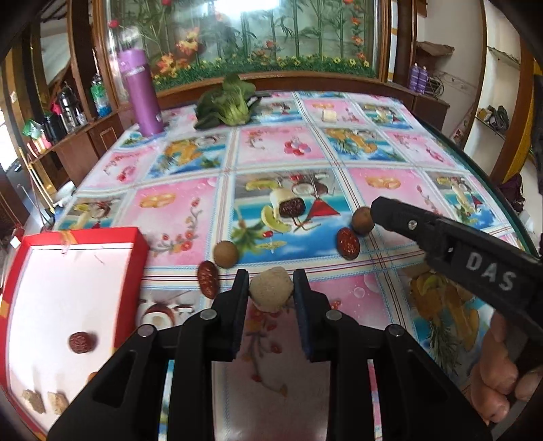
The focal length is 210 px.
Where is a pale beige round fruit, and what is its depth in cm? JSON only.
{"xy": [271, 292], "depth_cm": 10.7}
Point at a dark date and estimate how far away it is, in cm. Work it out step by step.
Position in the image: (291, 207)
Opposite edges: (279, 213), (305, 204)
Span in the image = √((305 − 279)² + (213 − 204)²) = 28 px
Physical span ≈ 2.7 cm
Depth = focal length × physical span / span in the image = 210 × 2.7 / 28 = 20.2 cm
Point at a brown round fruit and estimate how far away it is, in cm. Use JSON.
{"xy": [225, 254], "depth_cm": 16.0}
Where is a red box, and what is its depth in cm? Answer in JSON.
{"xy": [135, 257], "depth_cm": 15.6}
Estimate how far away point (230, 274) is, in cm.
16.7
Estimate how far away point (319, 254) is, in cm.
17.5
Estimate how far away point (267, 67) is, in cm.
100.3
